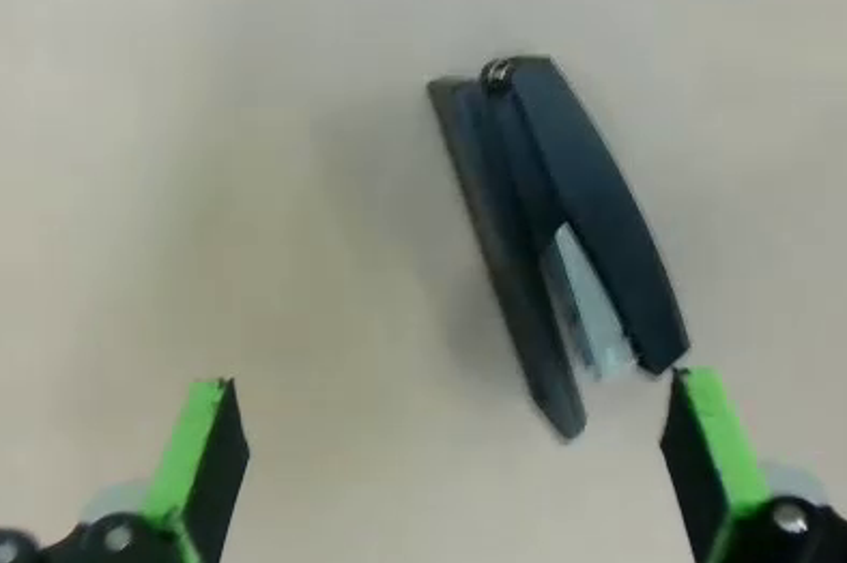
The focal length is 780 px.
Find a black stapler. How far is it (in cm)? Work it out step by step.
Pixel: (581, 284)
Endpoints: (486, 265), (638, 212)
Size in the image = sqrt((638 - 486)**2 + (265 - 212)**2) = 161 px
Physical size ~ 5.0 cm
Distance from the camera = focal length * physical size / size in the image = 780 * 5.0 / 161 = 24.2 cm
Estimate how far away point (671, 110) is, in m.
0.25
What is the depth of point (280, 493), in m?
0.26
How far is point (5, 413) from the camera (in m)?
0.24
